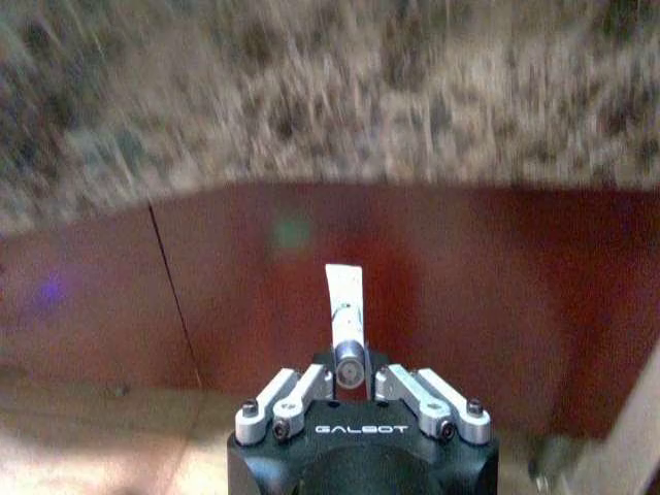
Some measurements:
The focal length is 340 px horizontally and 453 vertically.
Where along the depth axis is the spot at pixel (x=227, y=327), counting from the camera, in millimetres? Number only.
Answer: 619
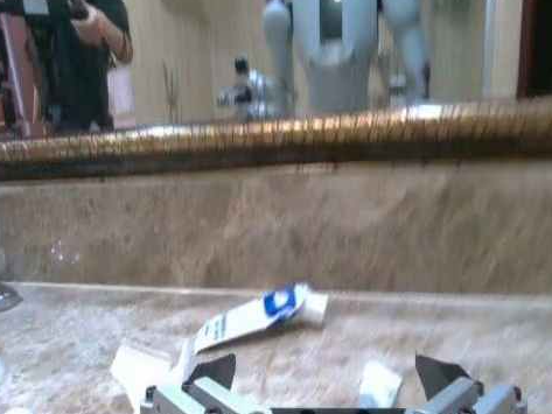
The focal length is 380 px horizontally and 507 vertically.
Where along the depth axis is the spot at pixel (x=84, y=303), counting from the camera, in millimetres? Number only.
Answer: 566
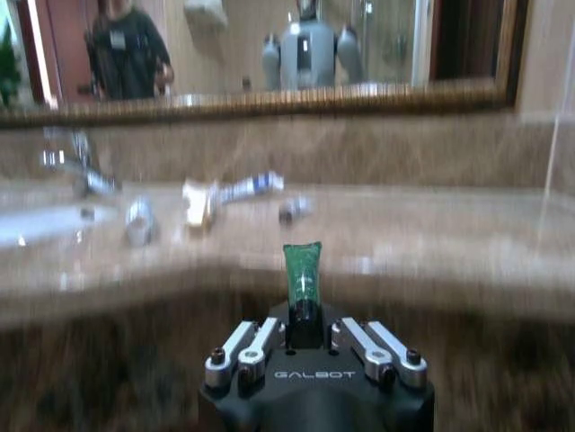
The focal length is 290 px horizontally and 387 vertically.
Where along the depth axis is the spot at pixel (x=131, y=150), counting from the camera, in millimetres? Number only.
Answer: 814
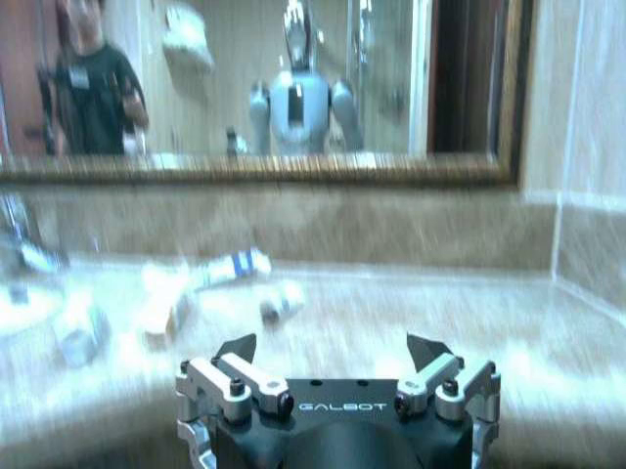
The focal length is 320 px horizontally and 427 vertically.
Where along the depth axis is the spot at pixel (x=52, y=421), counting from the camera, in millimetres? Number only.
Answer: 278
